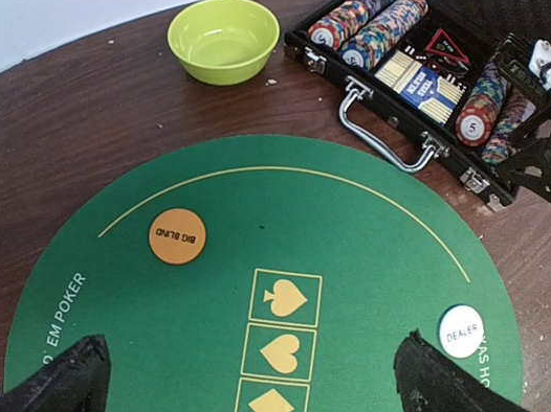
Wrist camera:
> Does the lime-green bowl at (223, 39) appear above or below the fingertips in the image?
above
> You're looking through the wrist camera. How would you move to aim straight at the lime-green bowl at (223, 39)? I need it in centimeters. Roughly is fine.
left 4 centimetres, up 7 centimetres
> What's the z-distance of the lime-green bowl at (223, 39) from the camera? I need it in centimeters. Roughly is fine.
38 centimetres
